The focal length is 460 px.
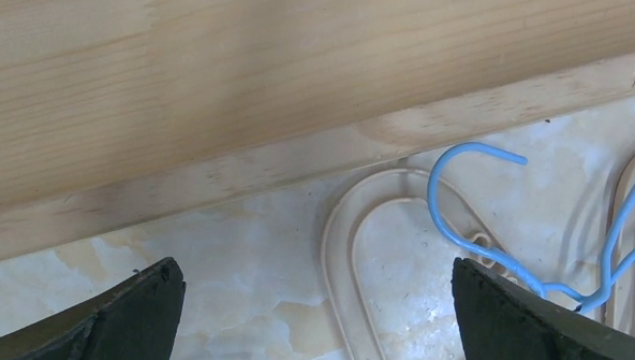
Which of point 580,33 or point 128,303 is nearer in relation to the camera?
point 128,303

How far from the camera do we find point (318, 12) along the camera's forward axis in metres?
0.21

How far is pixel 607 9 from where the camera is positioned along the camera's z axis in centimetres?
22.9

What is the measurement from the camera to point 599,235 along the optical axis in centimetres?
23.1

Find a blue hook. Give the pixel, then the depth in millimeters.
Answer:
(434, 186), 208 millimeters

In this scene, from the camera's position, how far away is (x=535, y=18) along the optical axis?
0.23 meters

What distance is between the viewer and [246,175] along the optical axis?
0.535 feet

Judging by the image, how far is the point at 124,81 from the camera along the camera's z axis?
0.20m

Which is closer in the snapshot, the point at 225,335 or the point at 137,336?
the point at 137,336

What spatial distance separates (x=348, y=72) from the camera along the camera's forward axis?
0.22 m

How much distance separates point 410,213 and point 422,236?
0.50 inches

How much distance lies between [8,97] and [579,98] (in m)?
0.23

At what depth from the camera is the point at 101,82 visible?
204 mm

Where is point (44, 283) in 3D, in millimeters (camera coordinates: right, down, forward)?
(-123, 46, 204)

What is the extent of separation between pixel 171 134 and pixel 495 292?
0.498 ft

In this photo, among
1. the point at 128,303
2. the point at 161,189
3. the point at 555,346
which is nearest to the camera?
the point at 555,346

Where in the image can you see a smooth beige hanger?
[342,275]

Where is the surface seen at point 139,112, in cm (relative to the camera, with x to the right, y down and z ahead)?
(-7.8, -2.9, 20.6)

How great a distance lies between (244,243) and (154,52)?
0.09 metres
